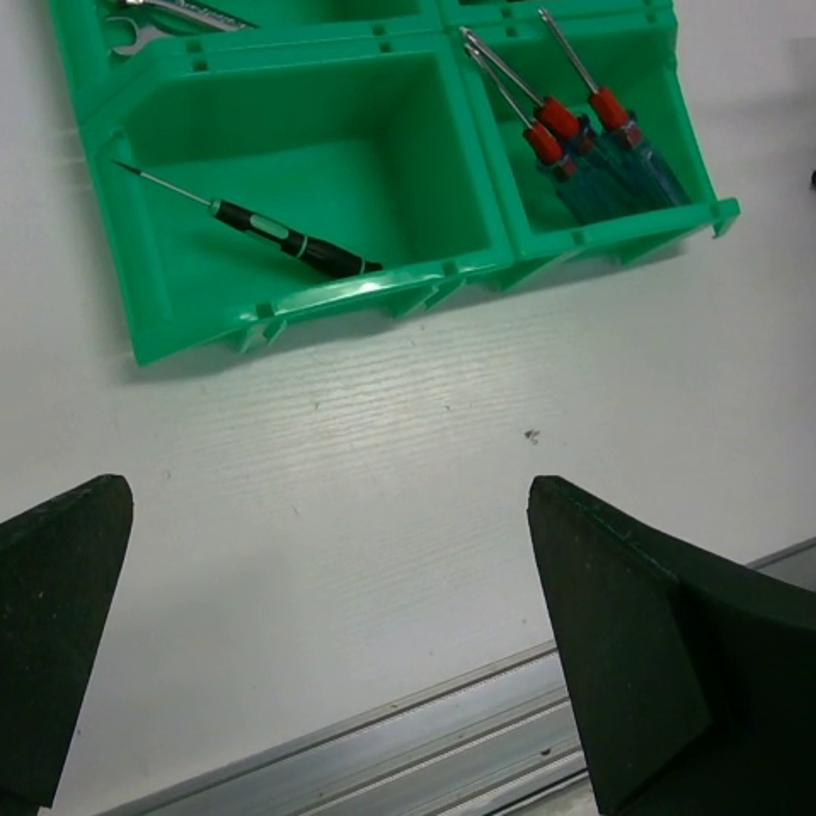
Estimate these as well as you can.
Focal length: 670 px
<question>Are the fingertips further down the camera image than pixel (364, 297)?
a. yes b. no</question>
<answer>a</answer>
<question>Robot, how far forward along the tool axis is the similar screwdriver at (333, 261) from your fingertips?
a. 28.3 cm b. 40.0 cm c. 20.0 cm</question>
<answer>c</answer>
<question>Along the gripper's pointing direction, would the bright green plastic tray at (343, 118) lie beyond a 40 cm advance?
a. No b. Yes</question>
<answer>a</answer>
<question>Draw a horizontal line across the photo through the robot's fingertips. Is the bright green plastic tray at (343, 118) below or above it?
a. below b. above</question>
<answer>b</answer>
